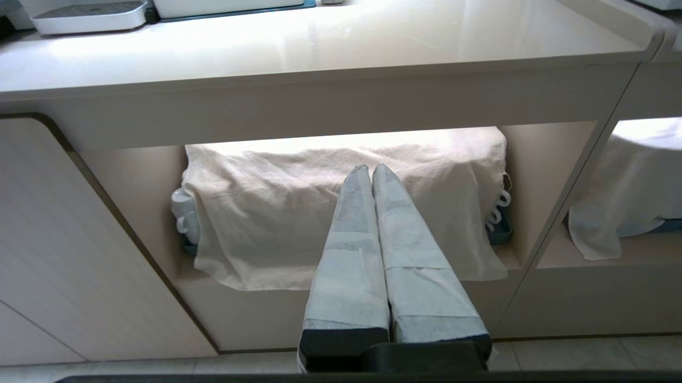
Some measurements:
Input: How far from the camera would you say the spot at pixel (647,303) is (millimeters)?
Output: Estimated at 927 millimeters.
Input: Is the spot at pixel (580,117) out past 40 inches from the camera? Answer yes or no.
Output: no
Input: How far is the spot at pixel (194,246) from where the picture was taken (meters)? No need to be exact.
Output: About 0.85 meters.
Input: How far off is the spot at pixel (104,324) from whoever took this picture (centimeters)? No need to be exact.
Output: Around 93 centimeters.
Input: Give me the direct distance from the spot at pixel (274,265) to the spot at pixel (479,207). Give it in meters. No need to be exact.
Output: About 0.49 meters.
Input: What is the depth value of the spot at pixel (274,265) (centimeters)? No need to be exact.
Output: 83 centimeters from the camera.
